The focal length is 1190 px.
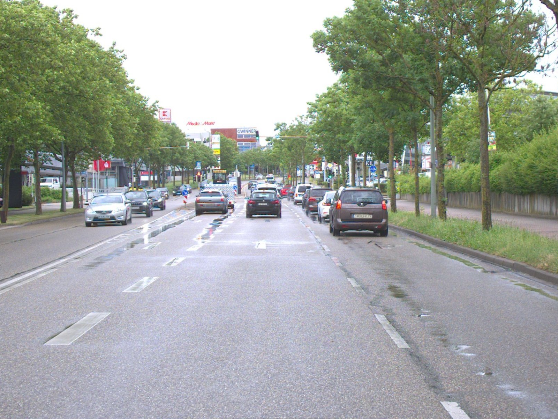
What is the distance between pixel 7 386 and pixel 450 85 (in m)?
30.9

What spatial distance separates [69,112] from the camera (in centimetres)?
6435

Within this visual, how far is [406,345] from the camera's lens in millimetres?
11923

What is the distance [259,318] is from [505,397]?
5.46 metres

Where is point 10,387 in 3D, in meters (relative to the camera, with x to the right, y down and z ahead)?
(-2.08, 1.37, 9.29)

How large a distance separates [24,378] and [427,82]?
102 feet

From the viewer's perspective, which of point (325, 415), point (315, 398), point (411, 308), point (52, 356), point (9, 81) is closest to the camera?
point (325, 415)

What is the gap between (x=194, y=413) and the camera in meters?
8.20

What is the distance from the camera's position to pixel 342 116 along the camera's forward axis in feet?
237

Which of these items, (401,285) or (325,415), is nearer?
(325,415)

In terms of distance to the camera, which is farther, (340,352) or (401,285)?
(401,285)

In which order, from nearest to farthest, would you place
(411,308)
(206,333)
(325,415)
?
(325,415) < (206,333) < (411,308)

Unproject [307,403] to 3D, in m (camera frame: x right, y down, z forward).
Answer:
(0.20, 1.38, 8.61)

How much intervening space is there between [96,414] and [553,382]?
12.4 feet

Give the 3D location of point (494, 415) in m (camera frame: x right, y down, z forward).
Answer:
(1.49, 1.42, 8.31)

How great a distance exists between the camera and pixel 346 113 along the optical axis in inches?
2787

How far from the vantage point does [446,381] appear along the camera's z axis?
9.67 m

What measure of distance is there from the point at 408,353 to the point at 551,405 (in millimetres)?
2818

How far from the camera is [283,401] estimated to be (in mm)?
8783

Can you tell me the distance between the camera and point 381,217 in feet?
124

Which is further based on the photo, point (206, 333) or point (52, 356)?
point (206, 333)

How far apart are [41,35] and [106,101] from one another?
72.2 ft

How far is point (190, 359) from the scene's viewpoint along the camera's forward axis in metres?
10.8
